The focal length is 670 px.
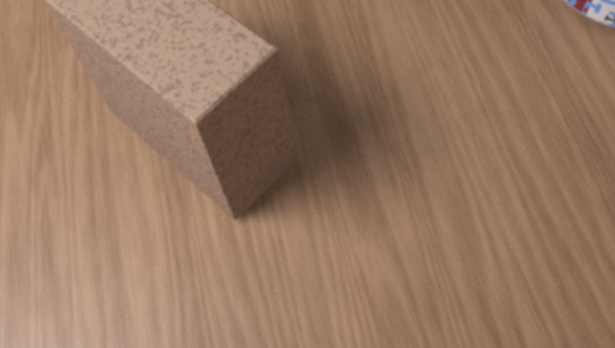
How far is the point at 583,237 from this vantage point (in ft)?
0.749

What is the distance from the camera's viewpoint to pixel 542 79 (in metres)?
0.256

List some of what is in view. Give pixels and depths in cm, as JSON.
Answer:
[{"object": "box", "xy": [178, 73], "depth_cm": 18.2}]

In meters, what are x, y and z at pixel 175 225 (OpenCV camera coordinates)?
(-0.047, 0.018, 0.238)

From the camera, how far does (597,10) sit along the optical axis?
256 mm

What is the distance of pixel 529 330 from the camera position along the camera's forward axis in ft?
0.709

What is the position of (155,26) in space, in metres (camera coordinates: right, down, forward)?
(-0.044, -0.043, 0.189)

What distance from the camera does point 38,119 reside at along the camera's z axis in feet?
0.857

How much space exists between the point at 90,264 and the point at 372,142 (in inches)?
4.35

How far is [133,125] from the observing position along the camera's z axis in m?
0.245

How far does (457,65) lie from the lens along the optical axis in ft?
0.856

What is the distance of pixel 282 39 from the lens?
0.890 feet

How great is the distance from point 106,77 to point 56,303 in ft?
0.262
